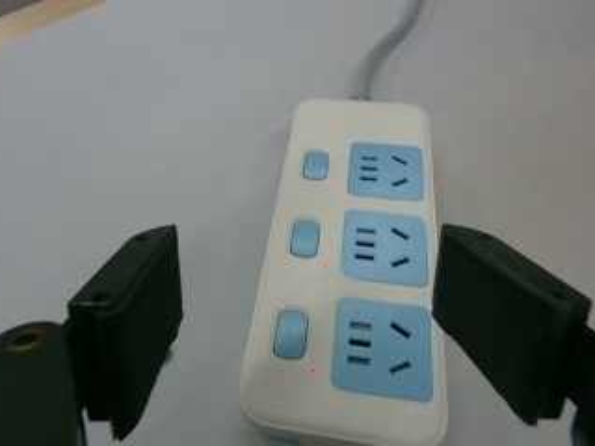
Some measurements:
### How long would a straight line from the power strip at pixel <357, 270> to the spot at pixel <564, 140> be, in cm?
Roughly 17.1 centimeters.

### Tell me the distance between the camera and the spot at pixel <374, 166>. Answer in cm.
Roughly 19.4 centimeters.

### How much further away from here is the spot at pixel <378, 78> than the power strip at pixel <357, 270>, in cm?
Roughly 11.8 centimeters.

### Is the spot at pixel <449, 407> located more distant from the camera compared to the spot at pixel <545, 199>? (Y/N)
N.

